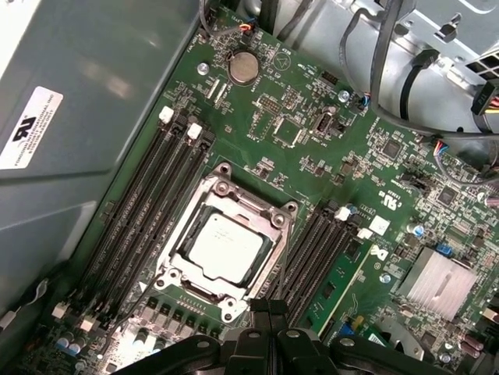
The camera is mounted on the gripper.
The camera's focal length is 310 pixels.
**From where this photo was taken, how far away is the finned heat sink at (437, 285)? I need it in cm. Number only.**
23.0

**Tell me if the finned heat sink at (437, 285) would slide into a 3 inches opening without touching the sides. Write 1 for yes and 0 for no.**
1

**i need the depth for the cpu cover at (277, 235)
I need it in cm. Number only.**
22.0

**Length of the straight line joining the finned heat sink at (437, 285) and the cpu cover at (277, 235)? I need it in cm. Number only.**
12.8

